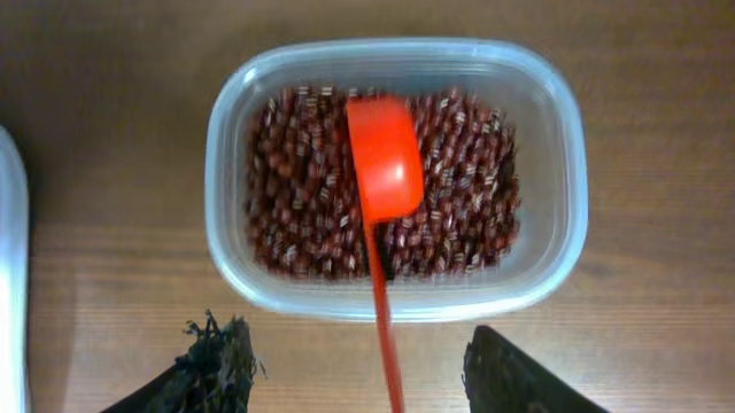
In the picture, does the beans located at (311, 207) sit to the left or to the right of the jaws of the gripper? left
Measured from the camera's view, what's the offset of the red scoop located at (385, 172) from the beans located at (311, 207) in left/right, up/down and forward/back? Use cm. right: 3.3cm, up: 1.5cm and back: 1.2cm
